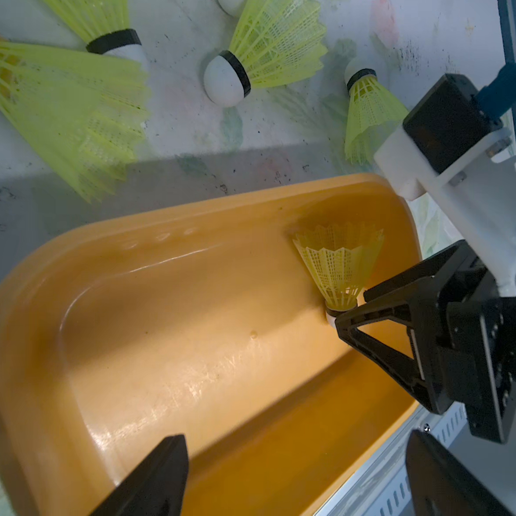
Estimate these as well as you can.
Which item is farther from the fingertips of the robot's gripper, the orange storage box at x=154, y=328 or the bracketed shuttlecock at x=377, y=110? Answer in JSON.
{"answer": "bracketed shuttlecock"}
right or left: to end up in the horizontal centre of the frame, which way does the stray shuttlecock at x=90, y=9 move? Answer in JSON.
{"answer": "right"}
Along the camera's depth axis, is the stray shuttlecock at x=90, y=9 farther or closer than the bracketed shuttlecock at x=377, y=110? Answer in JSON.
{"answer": "closer"}
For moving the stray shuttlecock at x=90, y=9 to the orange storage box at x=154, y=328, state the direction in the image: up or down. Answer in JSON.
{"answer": "down"}
